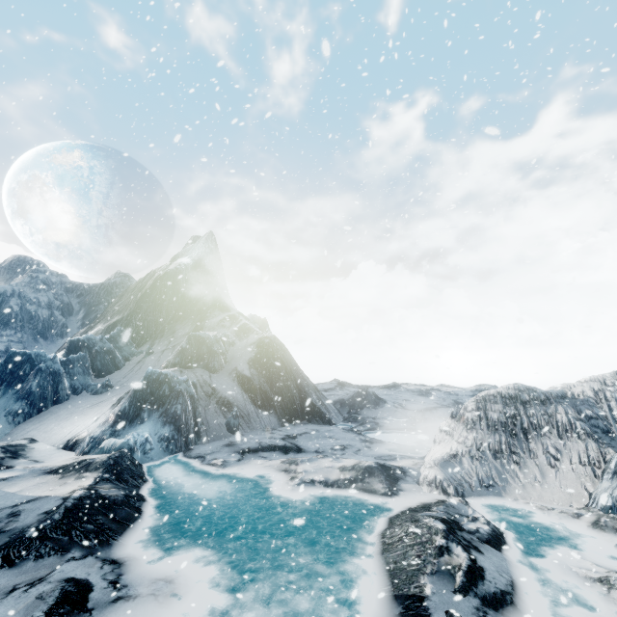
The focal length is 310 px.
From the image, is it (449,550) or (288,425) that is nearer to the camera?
(449,550)

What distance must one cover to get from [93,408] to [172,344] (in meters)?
14.9

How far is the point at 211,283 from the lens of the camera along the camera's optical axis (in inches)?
2106

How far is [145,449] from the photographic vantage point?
68.4 feet

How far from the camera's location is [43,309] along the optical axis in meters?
66.4

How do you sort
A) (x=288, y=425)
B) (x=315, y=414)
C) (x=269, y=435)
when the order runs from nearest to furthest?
(x=269, y=435) → (x=288, y=425) → (x=315, y=414)

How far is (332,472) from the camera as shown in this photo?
1734 cm

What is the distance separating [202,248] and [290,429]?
44.1m

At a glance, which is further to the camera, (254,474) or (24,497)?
(254,474)

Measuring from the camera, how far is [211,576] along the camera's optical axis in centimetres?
915

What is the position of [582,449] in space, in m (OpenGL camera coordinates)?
(14.07, -7.25, -15.83)

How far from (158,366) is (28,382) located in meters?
11.6

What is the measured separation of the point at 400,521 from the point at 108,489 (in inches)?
503

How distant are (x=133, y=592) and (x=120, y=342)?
127ft

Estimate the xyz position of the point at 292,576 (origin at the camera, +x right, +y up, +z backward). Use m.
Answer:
(-0.48, -8.08, -9.29)

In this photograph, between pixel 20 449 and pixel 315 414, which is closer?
pixel 20 449

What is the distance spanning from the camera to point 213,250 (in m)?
62.7

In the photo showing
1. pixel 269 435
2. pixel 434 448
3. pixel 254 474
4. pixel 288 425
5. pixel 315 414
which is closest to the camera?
pixel 254 474

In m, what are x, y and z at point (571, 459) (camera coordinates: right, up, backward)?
(13.39, -7.69, -15.72)

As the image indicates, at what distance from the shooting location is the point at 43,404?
27.7 m

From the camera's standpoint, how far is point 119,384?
33.5m

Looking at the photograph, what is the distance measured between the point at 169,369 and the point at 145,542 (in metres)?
21.9

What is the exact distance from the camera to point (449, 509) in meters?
12.8
